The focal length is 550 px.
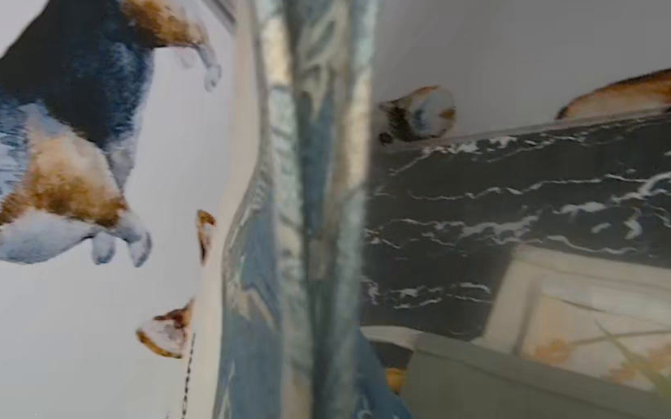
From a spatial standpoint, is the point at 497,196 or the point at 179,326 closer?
the point at 497,196

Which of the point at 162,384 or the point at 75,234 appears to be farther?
the point at 162,384

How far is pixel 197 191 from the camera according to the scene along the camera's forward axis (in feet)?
1.848

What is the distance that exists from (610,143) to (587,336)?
0.188 metres

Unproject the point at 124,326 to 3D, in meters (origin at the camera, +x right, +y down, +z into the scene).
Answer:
(-0.203, 0.105, 0.502)

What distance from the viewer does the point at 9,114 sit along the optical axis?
44.1cm

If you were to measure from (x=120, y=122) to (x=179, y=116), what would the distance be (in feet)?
0.205

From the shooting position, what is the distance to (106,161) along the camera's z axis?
498mm

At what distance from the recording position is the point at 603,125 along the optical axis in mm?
454

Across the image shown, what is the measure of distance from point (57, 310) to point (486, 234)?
37.4cm

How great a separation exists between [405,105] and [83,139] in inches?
12.97

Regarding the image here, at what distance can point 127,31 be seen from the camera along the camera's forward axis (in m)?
0.516

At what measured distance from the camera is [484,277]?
0.432 meters

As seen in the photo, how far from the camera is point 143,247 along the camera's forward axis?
1.704 feet

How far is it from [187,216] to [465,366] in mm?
335

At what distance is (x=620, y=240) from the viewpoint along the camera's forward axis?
0.385 metres

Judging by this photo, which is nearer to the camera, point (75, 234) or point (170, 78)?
point (75, 234)

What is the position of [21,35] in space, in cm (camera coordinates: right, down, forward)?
(-26.9, -13.8, 45.1)

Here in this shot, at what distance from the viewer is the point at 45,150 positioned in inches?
18.14

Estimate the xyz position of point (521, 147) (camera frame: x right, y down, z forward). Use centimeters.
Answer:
(16.0, -4.9, 49.4)

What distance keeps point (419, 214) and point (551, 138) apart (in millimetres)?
126
